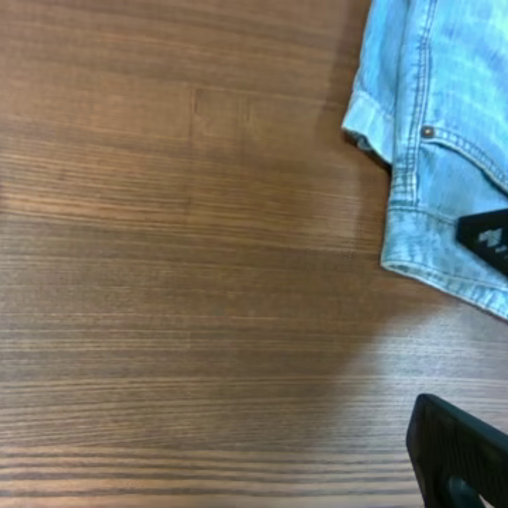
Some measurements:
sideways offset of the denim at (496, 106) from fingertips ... 23.0 cm to the right
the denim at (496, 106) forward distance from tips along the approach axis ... 28.8 cm
